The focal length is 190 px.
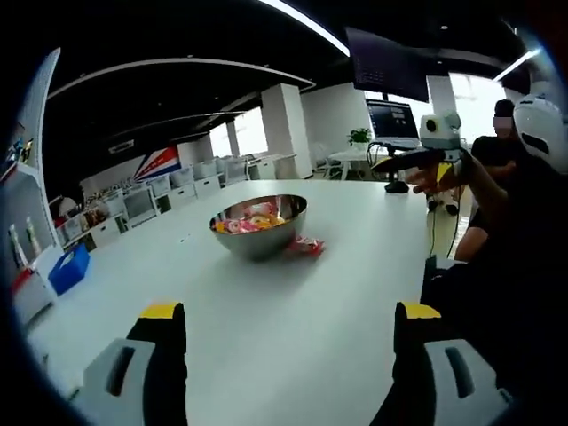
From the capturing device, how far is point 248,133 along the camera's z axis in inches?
215.87

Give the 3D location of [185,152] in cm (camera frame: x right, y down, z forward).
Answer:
(-403.7, -243.8, 602.4)

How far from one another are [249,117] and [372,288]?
6.156 m

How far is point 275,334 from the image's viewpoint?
19.7 cm

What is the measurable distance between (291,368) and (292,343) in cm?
3.4

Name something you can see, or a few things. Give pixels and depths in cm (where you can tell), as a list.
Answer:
- bowl (258,226)
- desk (293,337): 19.0 cm

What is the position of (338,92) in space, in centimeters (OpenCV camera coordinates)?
(125.7, -324.8, 403.8)

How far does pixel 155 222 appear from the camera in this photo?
782 mm

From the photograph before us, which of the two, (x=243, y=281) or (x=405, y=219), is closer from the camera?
(x=243, y=281)

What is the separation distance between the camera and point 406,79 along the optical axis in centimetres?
67.2

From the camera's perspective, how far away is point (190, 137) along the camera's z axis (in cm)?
588.4

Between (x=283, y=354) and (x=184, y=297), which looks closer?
(x=283, y=354)

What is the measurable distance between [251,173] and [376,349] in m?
3.085

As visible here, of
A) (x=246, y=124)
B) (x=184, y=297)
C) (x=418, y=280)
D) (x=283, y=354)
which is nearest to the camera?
(x=283, y=354)

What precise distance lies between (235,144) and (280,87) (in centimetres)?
271.9

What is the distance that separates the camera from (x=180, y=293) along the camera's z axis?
28.3 centimetres

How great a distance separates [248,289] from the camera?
283 millimetres

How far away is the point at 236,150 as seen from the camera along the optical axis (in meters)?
5.821
